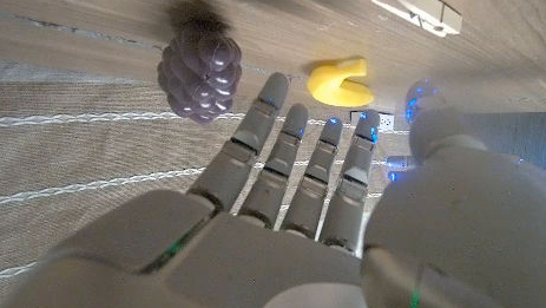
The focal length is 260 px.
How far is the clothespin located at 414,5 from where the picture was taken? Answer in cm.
Maybe 13.0 cm.

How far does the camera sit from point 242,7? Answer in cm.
18.6 cm, roughly.

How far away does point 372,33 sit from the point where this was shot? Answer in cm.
Maybe 20.1 cm.

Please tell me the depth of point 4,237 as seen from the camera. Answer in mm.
478 mm, roughly.

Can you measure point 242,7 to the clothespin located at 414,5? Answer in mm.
110 mm or so.

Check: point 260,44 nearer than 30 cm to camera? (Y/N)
Y

